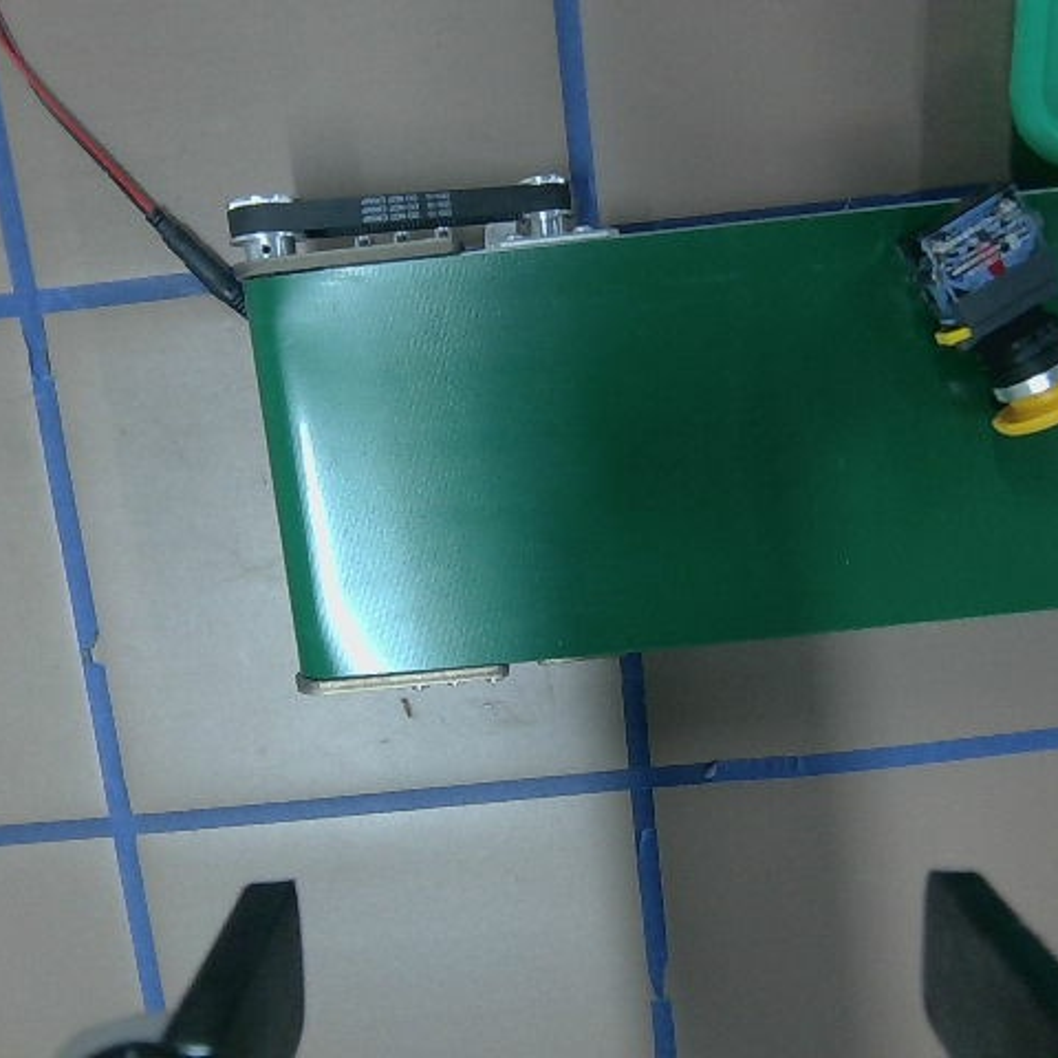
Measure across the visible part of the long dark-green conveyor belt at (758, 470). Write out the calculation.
Real size ~ 14.7 cm
Endpoints: (733, 226), (776, 636)
Size in the image = sqrt((776 - 733)**2 + (636 - 226)**2) = 412 px
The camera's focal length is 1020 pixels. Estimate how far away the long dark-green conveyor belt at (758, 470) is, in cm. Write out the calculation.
Distance from the camera = focal length * real size / size in the image = 1020 * 14.7 / 412 = 36.4 cm
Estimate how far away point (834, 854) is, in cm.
46.9
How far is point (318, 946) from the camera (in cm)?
48.2
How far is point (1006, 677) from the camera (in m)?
0.45
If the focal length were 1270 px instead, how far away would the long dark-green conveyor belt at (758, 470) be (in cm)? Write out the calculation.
Distance from the camera = focal length * real size / size in the image = 1270 * 14.7 / 412 = 45.3 cm
